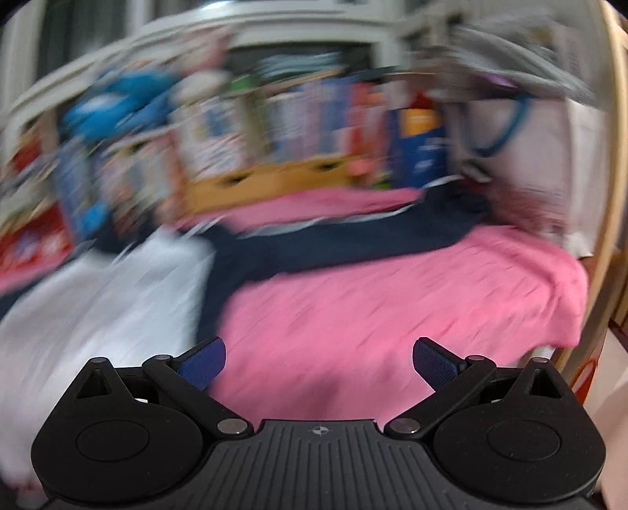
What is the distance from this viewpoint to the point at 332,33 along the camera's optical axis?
2.367 ft

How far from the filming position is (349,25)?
0.718 metres

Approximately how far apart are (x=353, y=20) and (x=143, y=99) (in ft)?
2.257

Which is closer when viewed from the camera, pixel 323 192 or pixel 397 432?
pixel 397 432

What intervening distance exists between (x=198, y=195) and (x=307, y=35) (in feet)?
2.002

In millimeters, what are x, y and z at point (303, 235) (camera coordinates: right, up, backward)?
(-24, 48, -418)

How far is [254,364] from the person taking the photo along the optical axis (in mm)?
225

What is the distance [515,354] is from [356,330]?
6.79 inches

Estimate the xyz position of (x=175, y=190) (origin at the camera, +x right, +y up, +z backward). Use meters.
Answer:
(-0.378, 0.205, -0.679)

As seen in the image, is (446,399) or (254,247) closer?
(446,399)

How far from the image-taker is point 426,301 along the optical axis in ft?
0.917

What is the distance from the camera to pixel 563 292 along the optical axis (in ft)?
0.836

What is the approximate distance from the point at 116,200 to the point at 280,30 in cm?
69.5

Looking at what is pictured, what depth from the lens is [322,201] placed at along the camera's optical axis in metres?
0.671

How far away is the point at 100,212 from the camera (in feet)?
1.983

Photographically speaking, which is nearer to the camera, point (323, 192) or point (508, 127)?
point (508, 127)

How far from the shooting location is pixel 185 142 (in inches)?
26.04

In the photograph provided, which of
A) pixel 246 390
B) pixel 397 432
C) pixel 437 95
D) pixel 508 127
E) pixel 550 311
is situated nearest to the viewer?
pixel 397 432

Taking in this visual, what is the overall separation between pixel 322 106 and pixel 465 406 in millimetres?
781

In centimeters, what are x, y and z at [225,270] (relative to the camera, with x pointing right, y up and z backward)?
(-11.4, -0.1, -33.9)

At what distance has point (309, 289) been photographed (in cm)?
32.3

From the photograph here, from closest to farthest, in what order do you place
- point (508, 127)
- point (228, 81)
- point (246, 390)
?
1. point (246, 390)
2. point (508, 127)
3. point (228, 81)

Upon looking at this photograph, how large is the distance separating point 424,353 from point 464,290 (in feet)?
0.657
